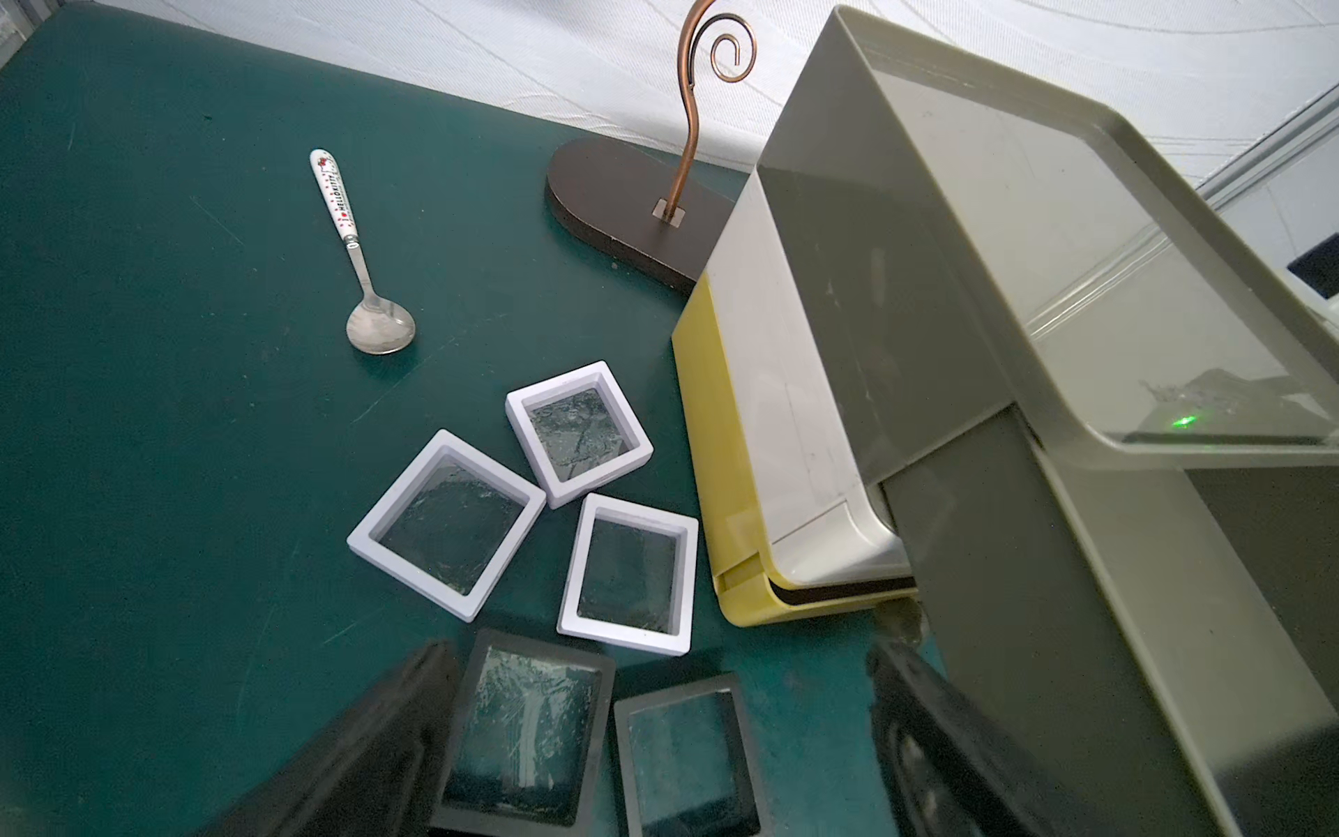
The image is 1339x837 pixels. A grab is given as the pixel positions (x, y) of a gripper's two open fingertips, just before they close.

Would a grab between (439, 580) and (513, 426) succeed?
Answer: No

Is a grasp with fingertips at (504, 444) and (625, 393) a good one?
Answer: Yes

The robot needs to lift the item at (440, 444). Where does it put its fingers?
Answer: [[427, 437], [535, 557]]

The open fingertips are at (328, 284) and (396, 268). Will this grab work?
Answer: Yes

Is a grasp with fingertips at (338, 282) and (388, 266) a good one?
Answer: Yes

